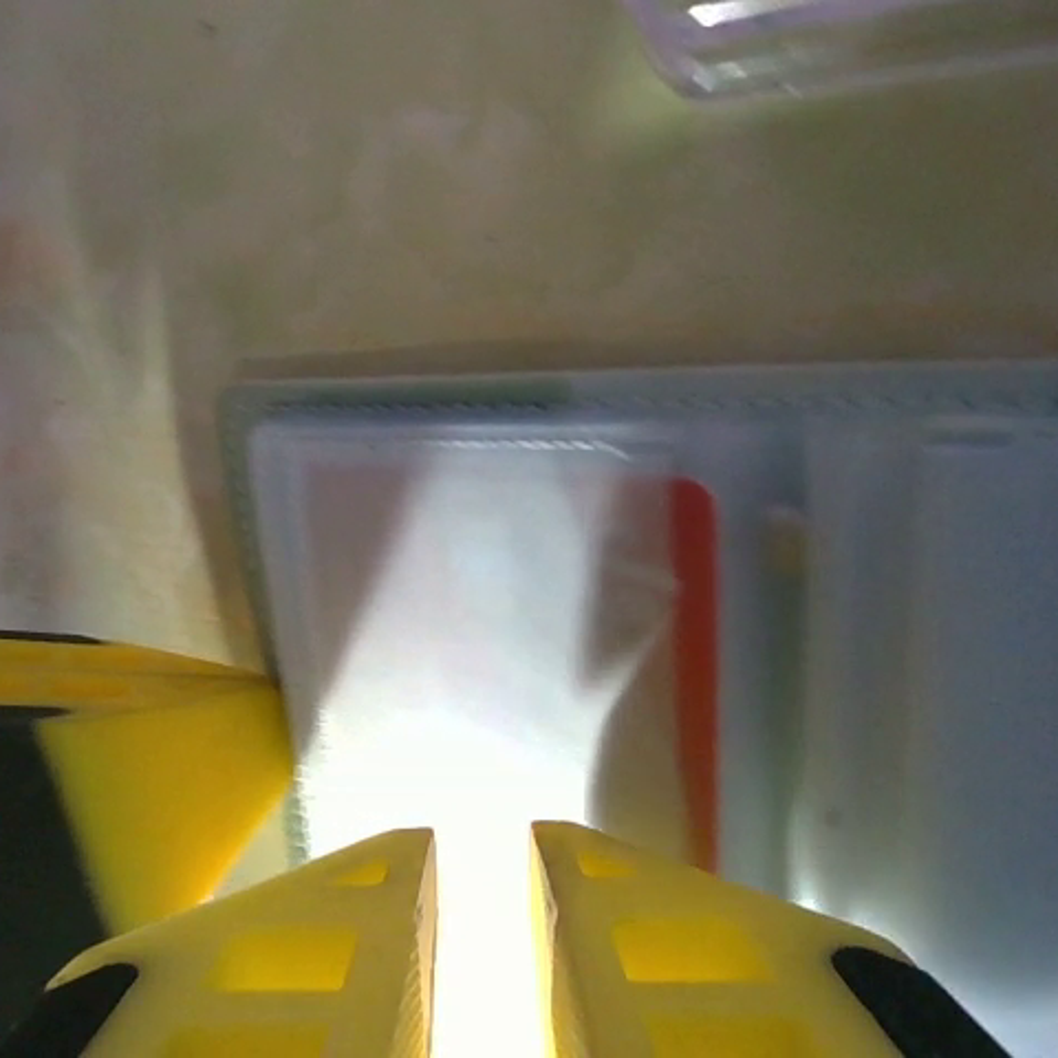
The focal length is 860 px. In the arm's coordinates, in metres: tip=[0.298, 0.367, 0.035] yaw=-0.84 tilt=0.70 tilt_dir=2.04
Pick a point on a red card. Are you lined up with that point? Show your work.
Red card: at (693, 662)
Where the gripper would land if lowered vertically: (549, 812)
Offset right in the image ≈ 0.017 m
Offset up in the image ≈ 0.024 m
Image right, in the arm's axes = (cos(yaw), sin(yaw)) = (cos(-0.84), sin(-0.84)) = (0.667, -0.745)
Image up, in the arm's axes = (-sin(yaw), cos(yaw)) = (0.745, 0.667)
Move = offset right * image right + offset up * image up = 0.017 * (0.667, -0.745) + 0.024 * (0.745, 0.667) = (0.029, 0.003) m
Target = tip + move = (0.298, 0.367) + (0.029, 0.003) = (0.327, 0.370) m
Length of the move = sqrt(0.029^2 + 0.003^2) = 0.029 m
Lined up (within 0.02 m)? 0.029 >= 0.02, so no
